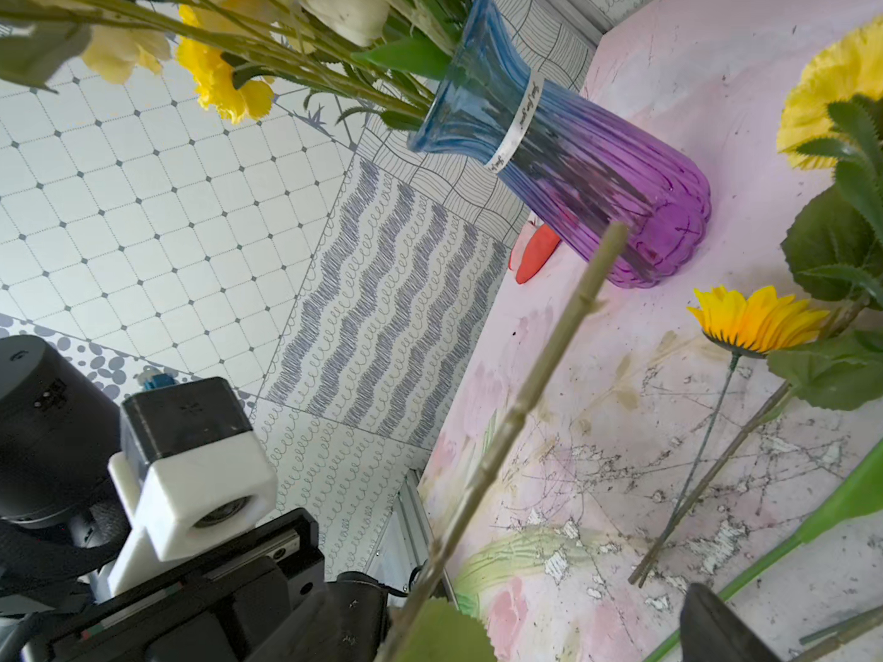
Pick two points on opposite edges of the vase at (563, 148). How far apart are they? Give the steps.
True size ≈ 21.0 cm
Edge pixels: (447, 71), (700, 239)
Apparent size = √((700 - 447)² + (239 - 71)²) = 304 px
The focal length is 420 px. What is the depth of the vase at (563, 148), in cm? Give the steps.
Distance = focal length · true size / apparent size = 420 · 21.0 / 304 = 29.0 cm
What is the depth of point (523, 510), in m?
0.419
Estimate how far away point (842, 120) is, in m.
0.201
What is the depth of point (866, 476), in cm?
18.4
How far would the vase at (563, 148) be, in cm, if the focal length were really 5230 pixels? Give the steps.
Distance = focal length · true size / apparent size = 5230 · 21.0 / 304 = 361.3 cm
